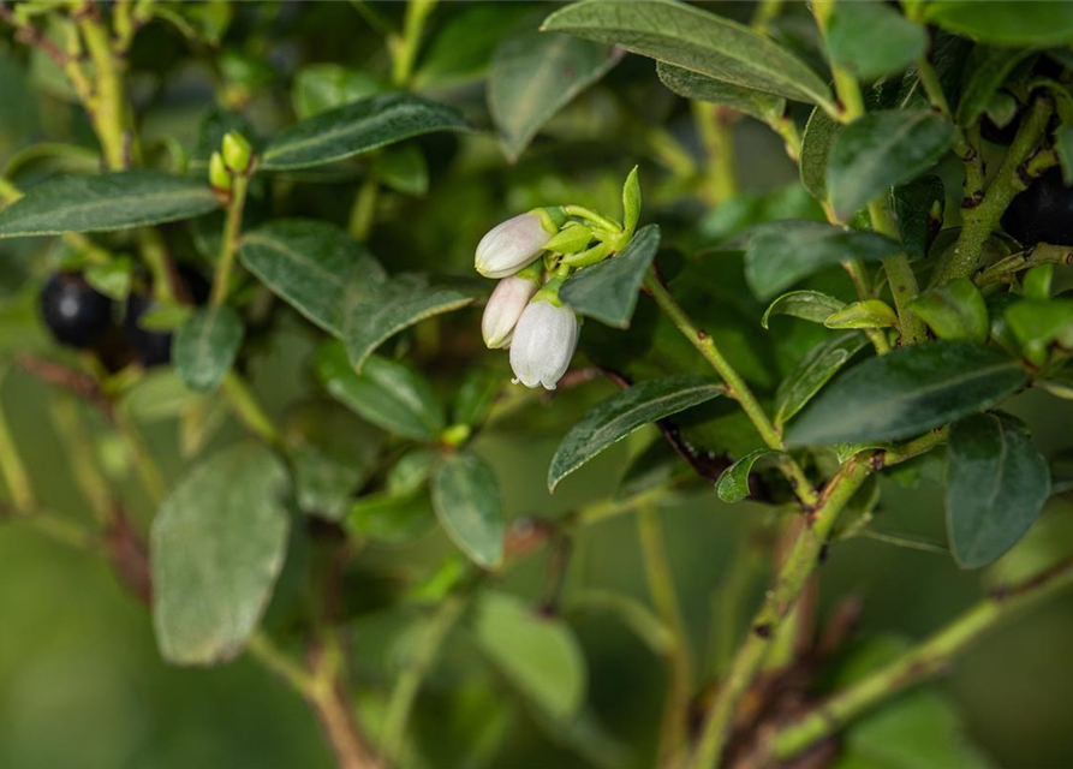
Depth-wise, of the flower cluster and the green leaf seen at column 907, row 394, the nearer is the green leaf.
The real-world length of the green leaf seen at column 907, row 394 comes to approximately 0.8 in.
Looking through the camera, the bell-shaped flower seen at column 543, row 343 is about 7.4 in away.
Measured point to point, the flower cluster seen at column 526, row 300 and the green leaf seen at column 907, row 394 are 1.8 in apart.
